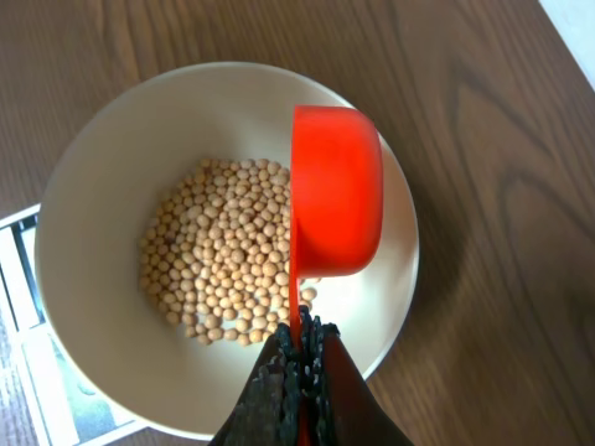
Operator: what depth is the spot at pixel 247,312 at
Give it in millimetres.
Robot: 227 millimetres.
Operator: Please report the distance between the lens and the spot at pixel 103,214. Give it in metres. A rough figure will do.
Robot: 0.21 metres.
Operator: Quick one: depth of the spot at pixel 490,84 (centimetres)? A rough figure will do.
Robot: 32 centimetres.
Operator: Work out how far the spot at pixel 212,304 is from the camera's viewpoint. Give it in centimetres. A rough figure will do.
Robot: 22 centimetres.
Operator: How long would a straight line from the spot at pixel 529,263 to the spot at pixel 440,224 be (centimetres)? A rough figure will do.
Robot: 7 centimetres.
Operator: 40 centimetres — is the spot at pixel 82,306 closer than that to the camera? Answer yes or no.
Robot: Yes.
